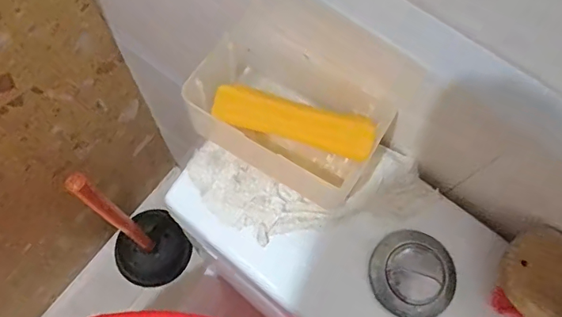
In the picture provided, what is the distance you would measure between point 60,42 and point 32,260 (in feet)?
1.37

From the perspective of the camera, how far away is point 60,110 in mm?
604

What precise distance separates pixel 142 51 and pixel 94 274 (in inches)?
23.43

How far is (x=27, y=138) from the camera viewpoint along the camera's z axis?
0.59 m

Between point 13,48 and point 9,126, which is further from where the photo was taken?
point 9,126

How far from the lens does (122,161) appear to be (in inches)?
33.41

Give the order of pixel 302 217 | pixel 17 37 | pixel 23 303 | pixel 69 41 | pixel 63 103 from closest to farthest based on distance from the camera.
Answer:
1. pixel 302 217
2. pixel 17 37
3. pixel 69 41
4. pixel 63 103
5. pixel 23 303

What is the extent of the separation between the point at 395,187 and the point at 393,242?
1.58 inches

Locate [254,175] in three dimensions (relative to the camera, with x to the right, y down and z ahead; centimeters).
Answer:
(-1.9, 1.2, 33.6)

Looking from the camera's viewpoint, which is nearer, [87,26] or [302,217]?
[302,217]

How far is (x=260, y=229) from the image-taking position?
0.32 meters

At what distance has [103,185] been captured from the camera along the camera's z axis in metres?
0.86

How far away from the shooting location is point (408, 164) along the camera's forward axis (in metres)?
0.35

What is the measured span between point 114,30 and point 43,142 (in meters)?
0.18

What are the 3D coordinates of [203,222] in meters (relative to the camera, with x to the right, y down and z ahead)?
(-0.055, 0.045, 0.333)

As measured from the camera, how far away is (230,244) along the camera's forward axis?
33.1 centimetres

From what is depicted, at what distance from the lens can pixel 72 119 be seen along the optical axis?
63.8cm

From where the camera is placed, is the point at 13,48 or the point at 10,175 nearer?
the point at 13,48

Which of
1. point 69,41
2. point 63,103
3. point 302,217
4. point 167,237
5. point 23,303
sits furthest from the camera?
point 167,237

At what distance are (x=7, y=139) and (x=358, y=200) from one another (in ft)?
1.47

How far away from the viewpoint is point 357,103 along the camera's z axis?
326 millimetres

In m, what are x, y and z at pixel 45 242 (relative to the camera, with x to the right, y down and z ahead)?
(-0.391, 0.139, 0.780)

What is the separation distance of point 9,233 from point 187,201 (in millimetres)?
486
